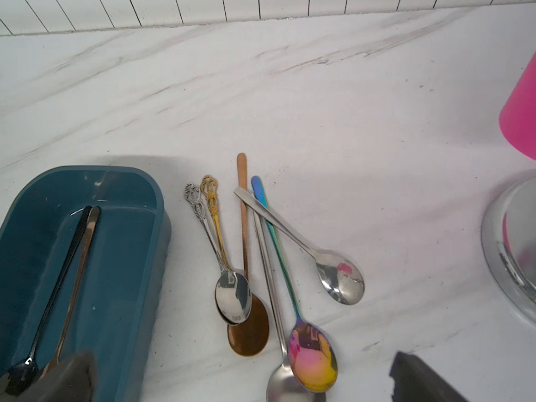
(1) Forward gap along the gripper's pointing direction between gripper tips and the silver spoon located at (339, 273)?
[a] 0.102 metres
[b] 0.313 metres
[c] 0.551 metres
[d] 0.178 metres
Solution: d
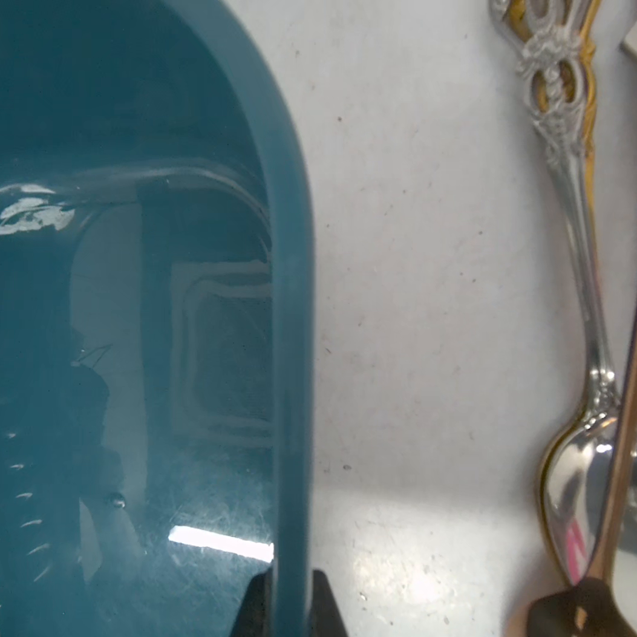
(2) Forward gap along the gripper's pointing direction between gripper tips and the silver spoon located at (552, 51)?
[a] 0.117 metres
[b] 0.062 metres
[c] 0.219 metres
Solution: b
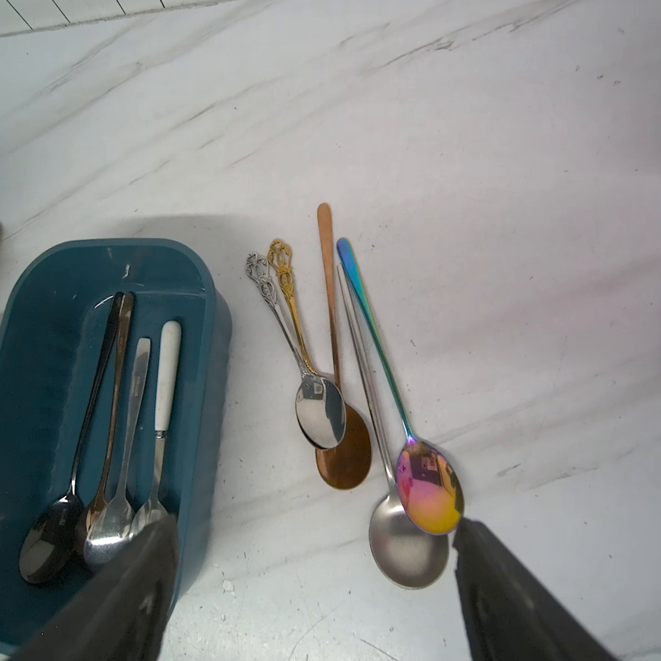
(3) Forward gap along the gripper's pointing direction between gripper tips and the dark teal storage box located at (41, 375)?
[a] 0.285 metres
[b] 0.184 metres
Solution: b
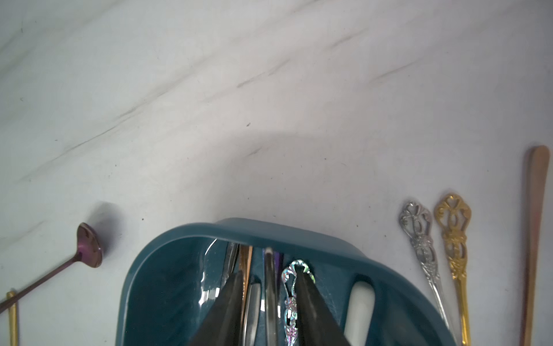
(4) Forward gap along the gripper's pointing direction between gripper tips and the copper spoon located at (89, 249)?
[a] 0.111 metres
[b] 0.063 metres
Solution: b
